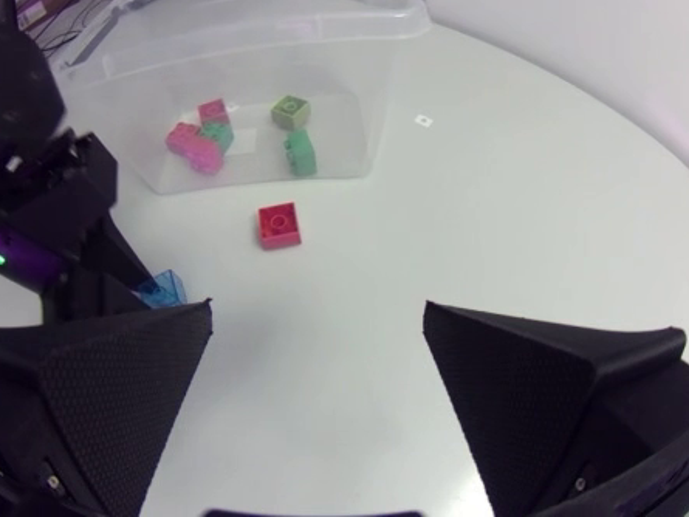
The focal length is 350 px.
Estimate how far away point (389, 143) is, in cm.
36.3
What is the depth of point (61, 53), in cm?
64.4
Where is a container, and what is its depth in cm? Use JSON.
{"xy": [259, 53], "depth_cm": 20.4}
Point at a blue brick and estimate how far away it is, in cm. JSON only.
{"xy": [163, 288], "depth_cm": 25.2}
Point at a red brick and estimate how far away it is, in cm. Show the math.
Position in the image: (279, 226)
Opposite edges: (258, 230), (297, 222)
Size in the image = √((297 - 258)² + (230 - 222)²) = 40 px
True size ≈ 3.4 cm
Distance = focal length · true size / size in the image = 350 · 3.4 / 40 = 29.8 cm
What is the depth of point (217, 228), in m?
0.318
